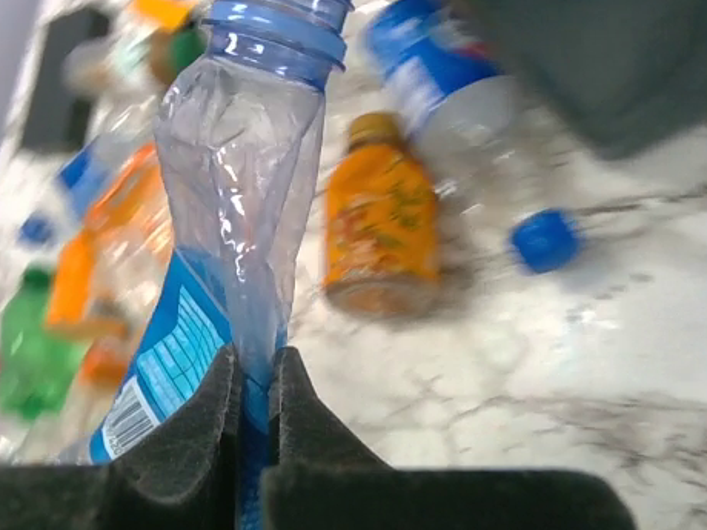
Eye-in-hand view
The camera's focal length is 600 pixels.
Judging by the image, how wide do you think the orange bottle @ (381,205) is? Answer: 59 millimeters
